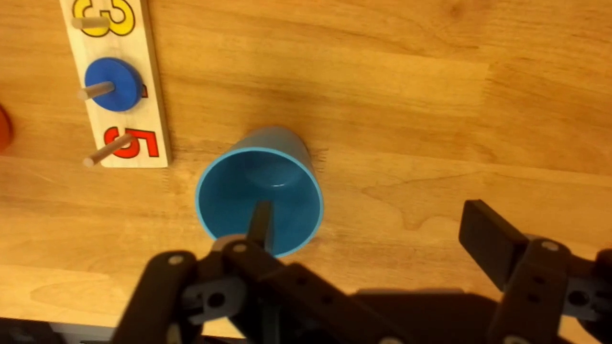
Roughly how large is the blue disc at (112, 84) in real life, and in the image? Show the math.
Physical span ≈ 3.9 cm
Edge pixels: (96, 104), (129, 64)
Span in pixels = √((129 - 96)² + (104 - 64)²) = 52 px
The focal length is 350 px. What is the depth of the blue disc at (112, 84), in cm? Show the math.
Depth = focal length × physical span / span in pixels = 350 × 3.9 / 52 = 26.2 cm
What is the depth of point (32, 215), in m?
0.318
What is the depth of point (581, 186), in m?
0.293
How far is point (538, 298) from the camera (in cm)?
8.4
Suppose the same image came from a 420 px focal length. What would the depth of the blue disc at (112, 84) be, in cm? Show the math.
Depth = focal length × physical span / span in pixels = 420 × 3.9 / 52 = 31.5 cm
